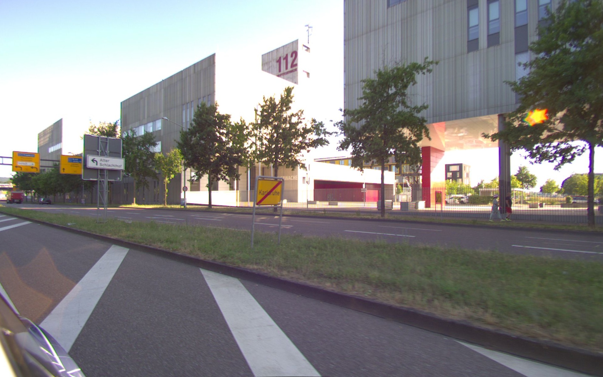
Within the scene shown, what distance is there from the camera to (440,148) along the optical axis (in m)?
37.4

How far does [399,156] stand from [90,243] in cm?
1625

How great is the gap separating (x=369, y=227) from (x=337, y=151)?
383 inches

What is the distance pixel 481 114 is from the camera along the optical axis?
2258 centimetres

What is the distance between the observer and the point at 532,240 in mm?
10580

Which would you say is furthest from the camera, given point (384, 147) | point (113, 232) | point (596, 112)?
point (384, 147)

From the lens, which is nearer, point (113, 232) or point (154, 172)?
point (113, 232)

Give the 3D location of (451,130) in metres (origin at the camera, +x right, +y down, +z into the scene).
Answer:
(13.58, -4.89, 27.57)

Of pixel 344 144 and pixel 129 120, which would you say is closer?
pixel 344 144

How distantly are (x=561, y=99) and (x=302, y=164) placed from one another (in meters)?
18.1

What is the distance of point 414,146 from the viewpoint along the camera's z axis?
20.1m

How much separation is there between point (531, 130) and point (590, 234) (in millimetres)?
4926

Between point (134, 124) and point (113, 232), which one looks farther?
point (134, 124)

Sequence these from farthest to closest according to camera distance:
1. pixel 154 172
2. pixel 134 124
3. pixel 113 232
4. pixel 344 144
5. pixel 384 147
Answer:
1. pixel 134 124
2. pixel 154 172
3. pixel 344 144
4. pixel 384 147
5. pixel 113 232

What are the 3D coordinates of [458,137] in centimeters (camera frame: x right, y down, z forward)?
(1588, -475, 3080)

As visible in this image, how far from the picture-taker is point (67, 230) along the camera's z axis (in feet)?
41.9

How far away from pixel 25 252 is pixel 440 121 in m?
25.4

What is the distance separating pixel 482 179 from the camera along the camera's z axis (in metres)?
77.6

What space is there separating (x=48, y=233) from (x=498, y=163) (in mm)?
26299

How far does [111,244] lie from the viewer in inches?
366

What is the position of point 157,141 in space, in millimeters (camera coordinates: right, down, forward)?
(-25461, -8123, 57077)

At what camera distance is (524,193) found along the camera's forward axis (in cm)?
2089

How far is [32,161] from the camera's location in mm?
48026
